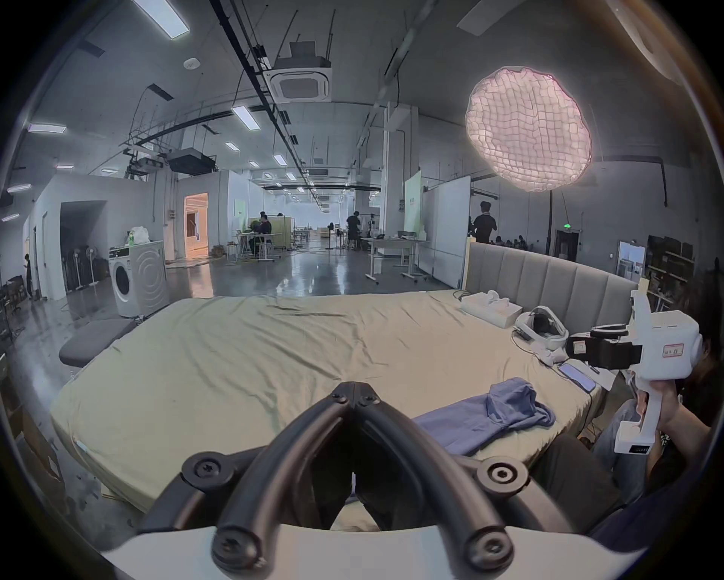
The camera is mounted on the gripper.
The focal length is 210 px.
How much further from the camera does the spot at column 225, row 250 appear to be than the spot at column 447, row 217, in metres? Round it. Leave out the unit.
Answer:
2.5
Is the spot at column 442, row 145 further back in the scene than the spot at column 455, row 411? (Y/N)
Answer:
Y
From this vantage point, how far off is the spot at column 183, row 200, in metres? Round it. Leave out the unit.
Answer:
5.2
